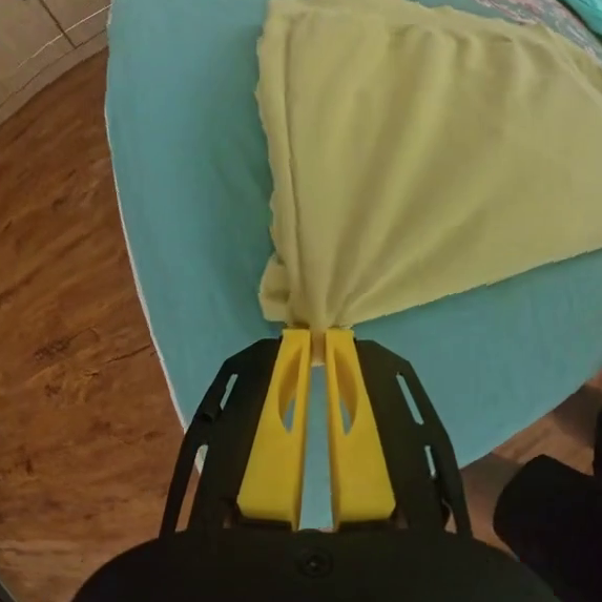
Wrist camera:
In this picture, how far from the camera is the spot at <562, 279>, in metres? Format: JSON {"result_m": 0.172}
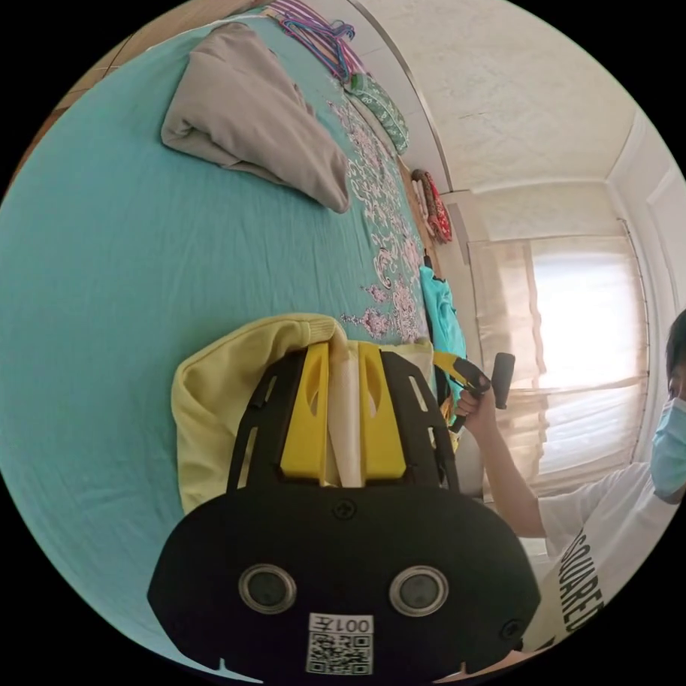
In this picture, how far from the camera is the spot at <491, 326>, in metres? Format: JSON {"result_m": 1.456}
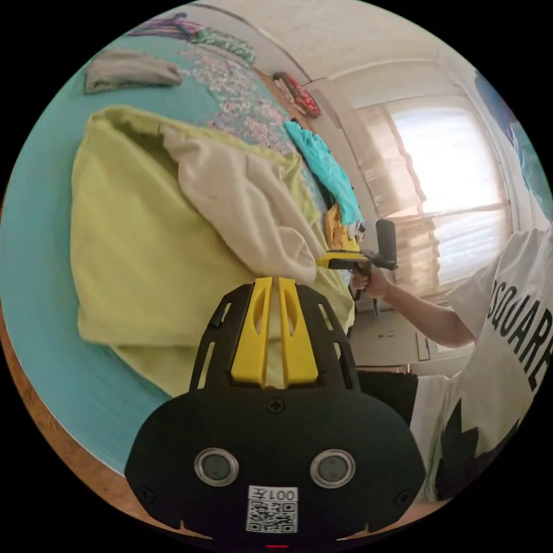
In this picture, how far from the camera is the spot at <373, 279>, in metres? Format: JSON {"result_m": 0.312}
